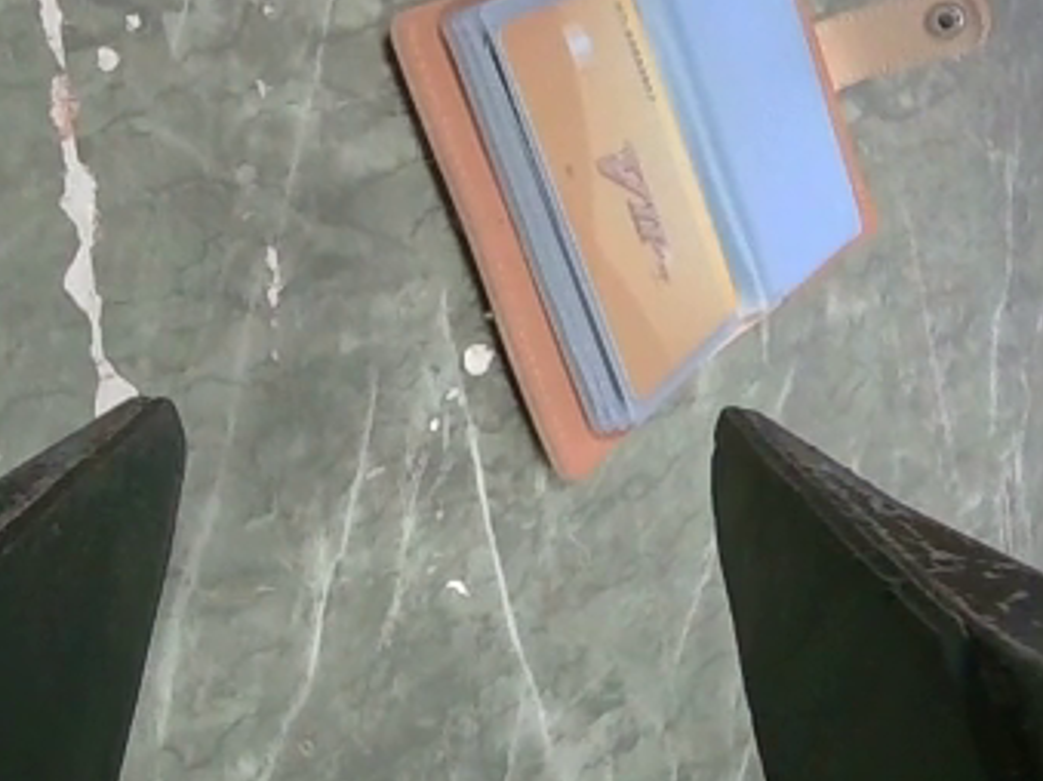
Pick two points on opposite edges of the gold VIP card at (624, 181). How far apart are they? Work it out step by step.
True span: about 8.5 cm
Edge pixels: (559, 5), (689, 356)
Span in the image = sqrt((689 - 559)^2 + (356 - 5)^2) = 374 px
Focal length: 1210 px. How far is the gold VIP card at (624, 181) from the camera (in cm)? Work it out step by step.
Depth = focal length * true span / span in the image = 1210 * 8.5 / 374 = 27.5 cm
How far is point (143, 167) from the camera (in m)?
0.205
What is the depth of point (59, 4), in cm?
19.8
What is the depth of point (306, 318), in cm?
22.4
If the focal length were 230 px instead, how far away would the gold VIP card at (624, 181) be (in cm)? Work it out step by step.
Depth = focal length * true span / span in the image = 230 * 8.5 / 374 = 5.2 cm
